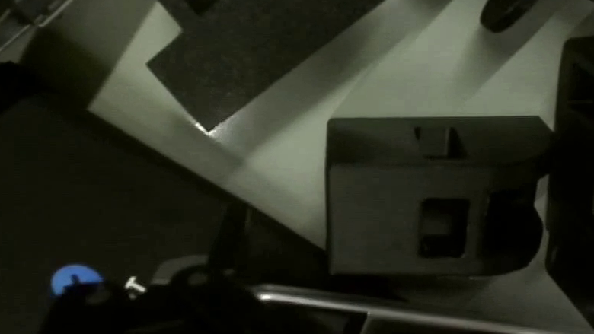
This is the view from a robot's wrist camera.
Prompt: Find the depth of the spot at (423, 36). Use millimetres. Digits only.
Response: 206

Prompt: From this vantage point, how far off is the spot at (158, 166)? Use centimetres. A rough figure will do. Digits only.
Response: 22

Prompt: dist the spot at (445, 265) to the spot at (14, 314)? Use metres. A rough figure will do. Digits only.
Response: 0.18

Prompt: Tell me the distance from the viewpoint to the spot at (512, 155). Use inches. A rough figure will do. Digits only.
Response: 7

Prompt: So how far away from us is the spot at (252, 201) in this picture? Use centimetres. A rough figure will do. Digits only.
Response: 24

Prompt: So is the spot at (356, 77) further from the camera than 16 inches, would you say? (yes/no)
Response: No.

